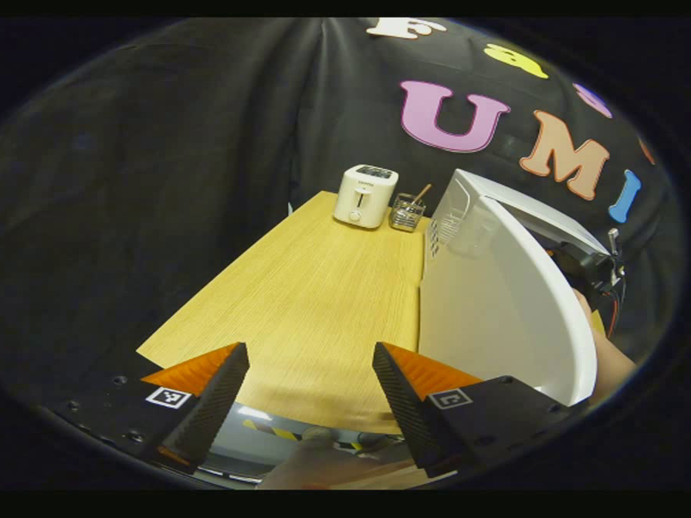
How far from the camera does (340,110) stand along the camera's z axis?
2.043 feet

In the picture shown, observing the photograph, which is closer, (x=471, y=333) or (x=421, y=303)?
(x=471, y=333)

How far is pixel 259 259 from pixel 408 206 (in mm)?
436

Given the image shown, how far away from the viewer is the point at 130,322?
1.118 feet

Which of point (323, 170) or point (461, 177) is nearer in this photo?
point (461, 177)

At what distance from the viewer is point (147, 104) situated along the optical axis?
0.213 metres

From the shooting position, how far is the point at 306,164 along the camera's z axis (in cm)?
73.4

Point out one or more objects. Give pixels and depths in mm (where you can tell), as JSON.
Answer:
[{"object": "small wire basket", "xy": [407, 213]}, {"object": "toaster", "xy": [366, 196], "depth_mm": 552}, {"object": "microwave", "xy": [475, 214], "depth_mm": 309}, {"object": "table", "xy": [314, 300], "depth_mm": 373}]

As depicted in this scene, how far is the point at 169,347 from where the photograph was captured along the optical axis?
0.228 m

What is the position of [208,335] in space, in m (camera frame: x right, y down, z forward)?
(-0.172, 0.112, 0.265)

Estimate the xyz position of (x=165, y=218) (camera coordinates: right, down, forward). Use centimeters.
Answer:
(-33.7, -8.8, 37.0)

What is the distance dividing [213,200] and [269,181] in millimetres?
246

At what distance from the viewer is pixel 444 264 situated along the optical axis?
37.7 cm

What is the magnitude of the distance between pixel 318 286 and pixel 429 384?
320mm

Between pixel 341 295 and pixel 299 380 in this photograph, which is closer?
pixel 299 380

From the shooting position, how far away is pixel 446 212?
48.1cm

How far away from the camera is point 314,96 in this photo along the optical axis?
0.584 metres

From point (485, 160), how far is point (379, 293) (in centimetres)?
55.7
